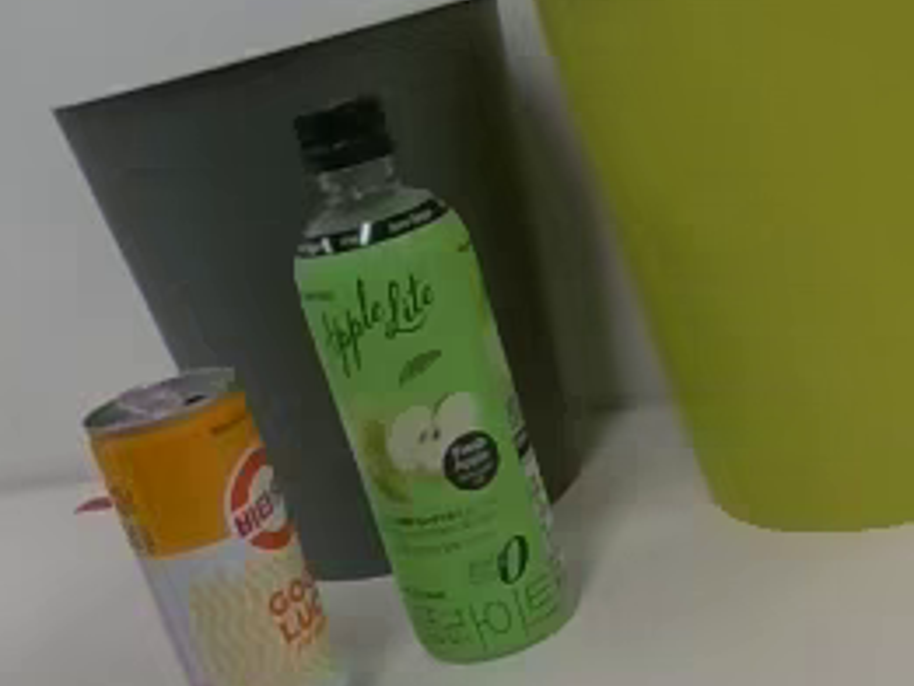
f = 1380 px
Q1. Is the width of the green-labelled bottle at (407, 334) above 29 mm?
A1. Yes.

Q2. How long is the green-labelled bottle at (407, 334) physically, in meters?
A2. 0.203 m end to end.

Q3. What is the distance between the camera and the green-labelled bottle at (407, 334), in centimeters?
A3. 46.7 cm.

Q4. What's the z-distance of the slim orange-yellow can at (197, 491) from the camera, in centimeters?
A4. 44.0 cm from the camera.

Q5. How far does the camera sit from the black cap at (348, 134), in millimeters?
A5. It's roughly 459 mm from the lens.

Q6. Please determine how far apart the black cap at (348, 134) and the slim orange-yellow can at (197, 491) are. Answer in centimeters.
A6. I'd say 12.8 cm.

